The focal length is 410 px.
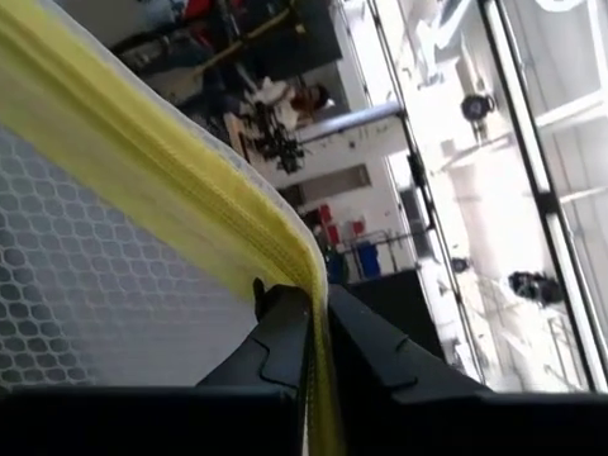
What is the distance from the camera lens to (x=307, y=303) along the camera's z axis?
92mm

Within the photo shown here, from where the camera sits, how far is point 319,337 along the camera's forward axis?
0.092 m

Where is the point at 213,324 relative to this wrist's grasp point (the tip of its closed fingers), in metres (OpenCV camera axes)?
(-0.036, 0.017, 0.041)

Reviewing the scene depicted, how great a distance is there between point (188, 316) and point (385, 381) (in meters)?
0.104

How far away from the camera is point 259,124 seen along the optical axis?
2.798m

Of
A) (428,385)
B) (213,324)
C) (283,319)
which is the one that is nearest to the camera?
(428,385)

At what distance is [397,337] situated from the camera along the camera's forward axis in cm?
7.5

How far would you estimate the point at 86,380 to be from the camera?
0.462 ft

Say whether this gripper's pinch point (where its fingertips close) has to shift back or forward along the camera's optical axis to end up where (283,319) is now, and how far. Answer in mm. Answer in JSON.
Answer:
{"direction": "back", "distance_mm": 29}

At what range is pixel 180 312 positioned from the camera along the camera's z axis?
0.147 meters

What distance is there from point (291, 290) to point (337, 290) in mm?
11

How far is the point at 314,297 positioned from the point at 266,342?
2.7 cm

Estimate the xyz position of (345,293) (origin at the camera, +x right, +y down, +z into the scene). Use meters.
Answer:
(0.010, 0.015, 0.098)

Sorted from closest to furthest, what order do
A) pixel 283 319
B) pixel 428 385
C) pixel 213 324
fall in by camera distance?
pixel 428 385
pixel 283 319
pixel 213 324

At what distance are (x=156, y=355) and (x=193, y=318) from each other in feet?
0.063

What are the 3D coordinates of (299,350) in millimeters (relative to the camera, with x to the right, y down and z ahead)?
(-1, 20, 69)

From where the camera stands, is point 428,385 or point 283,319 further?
point 283,319

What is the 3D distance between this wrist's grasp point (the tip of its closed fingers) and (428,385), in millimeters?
53

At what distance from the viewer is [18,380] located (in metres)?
0.132

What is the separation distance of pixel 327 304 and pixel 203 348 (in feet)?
0.257

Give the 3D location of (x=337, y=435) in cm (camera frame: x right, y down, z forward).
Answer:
(0.7, 4.2, 8.3)

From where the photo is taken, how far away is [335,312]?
8.6 centimetres

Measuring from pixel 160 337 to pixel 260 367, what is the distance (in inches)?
3.88

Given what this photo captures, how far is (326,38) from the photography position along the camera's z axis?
89.78 inches

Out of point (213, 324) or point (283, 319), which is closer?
point (283, 319)
